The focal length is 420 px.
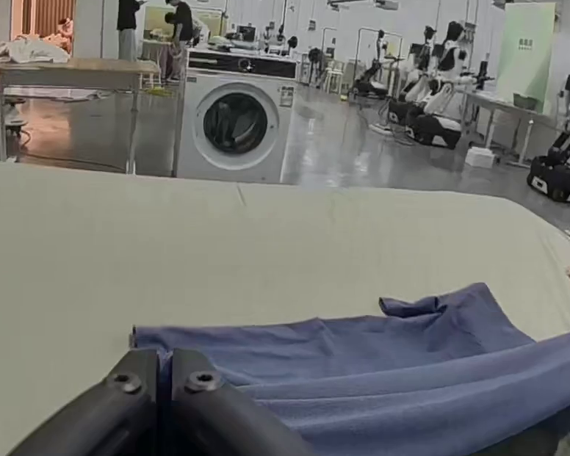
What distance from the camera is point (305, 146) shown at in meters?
4.04

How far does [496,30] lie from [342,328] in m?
8.07

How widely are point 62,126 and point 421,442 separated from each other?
151.05 inches

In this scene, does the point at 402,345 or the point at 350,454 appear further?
the point at 402,345

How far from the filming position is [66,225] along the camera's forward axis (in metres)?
0.69

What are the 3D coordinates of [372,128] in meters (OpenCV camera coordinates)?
(1.220, -1.295, 5.557)

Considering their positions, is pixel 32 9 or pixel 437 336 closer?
pixel 437 336

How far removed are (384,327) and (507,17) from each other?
632.0 cm

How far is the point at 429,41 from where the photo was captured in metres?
5.77

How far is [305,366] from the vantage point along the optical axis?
0.52 meters

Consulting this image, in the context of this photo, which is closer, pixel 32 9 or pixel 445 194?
pixel 445 194

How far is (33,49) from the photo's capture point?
1.73 m

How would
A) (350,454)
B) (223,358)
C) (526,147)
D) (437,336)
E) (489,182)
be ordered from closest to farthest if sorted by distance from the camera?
1. (350,454)
2. (223,358)
3. (437,336)
4. (489,182)
5. (526,147)

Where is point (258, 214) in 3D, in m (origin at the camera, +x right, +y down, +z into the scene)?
(-0.058, -0.029, 0.917)

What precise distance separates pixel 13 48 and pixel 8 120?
47.49 inches

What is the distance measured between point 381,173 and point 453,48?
2341mm

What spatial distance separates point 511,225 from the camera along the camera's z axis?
1.16m

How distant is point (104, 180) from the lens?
0.93 meters

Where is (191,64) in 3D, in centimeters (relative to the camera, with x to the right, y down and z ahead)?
(-45.1, -82.7, 196.1)

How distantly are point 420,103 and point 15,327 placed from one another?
5616mm

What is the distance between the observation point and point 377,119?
648.0cm

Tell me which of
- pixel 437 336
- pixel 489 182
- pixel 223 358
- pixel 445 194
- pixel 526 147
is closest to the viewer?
pixel 223 358

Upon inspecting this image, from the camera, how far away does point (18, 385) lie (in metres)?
0.36
